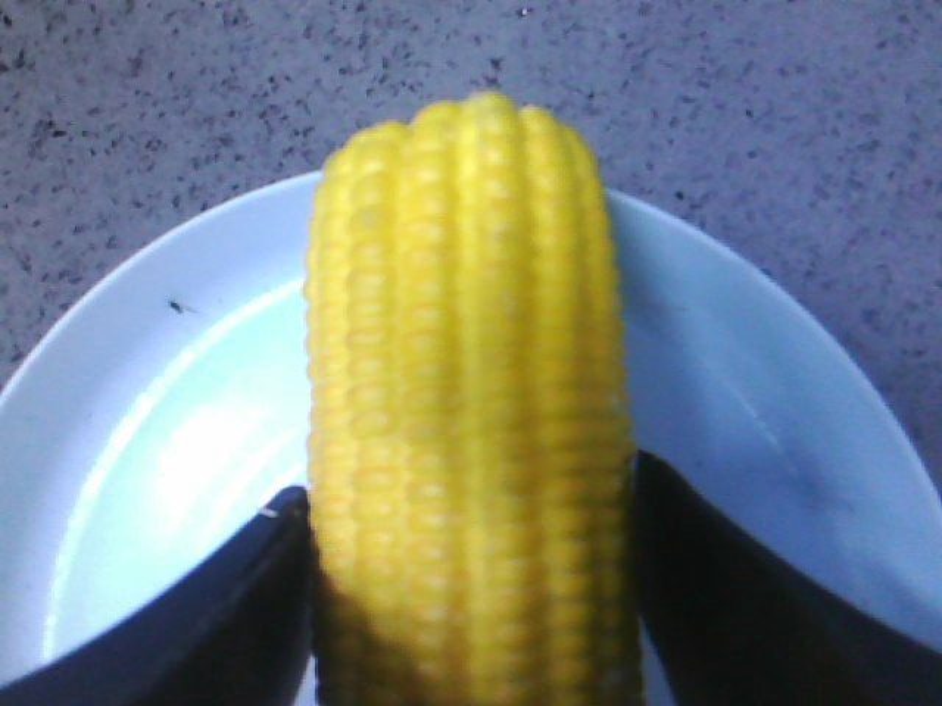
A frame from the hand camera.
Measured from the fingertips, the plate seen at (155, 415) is 0.075 metres away.
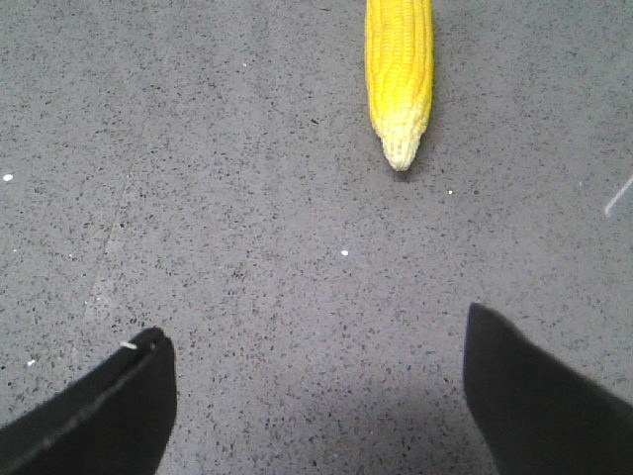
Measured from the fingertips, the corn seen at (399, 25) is 0.298 metres away.
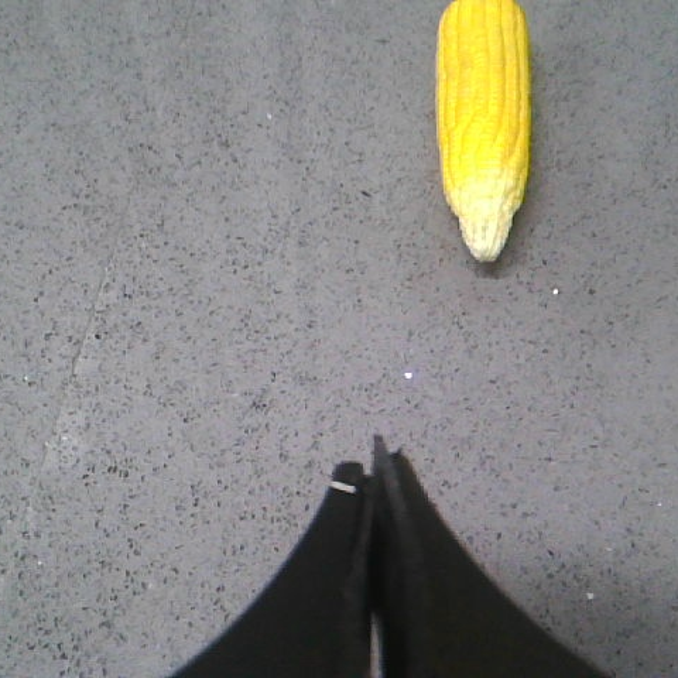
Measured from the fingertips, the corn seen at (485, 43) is 0.318 metres away.
